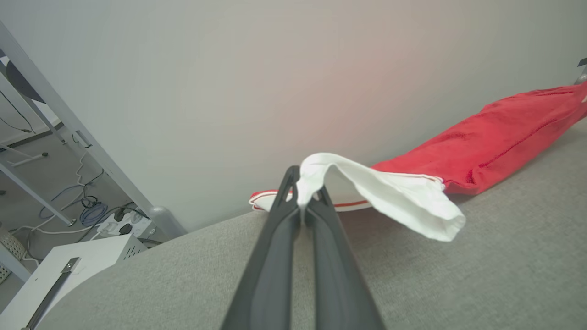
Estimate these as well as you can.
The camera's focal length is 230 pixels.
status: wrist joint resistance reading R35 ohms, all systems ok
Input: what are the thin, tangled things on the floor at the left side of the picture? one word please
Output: cables
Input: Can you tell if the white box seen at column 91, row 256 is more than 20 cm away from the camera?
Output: yes
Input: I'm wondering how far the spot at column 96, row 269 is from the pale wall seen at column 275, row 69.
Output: 61.8 cm
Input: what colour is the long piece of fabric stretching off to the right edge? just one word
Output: red
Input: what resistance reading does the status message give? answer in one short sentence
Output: the resistance reading is R35 ohms.
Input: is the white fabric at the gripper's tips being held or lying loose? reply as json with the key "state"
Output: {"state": "held"}
